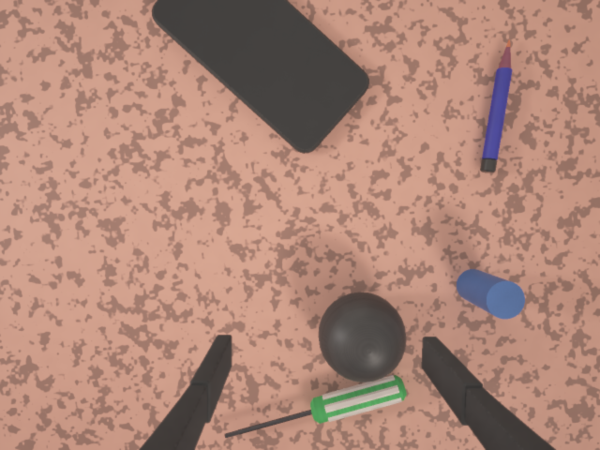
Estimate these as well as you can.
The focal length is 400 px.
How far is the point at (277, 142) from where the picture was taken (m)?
0.287

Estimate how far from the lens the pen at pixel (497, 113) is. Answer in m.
0.276

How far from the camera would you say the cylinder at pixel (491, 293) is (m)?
0.244

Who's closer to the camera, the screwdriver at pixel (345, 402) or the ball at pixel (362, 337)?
ball

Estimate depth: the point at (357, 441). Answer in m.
0.297

